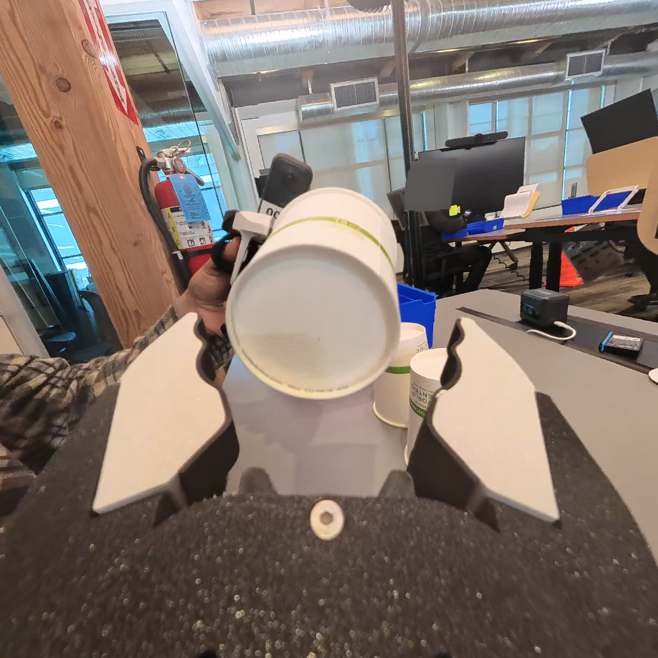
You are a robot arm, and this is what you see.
depth reading for the spot at x=464, y=107 (metres): 4.7
the spot at x=412, y=22 camera distance (metres): 2.7
the spot at x=202, y=2 range from camera (metres): 2.7
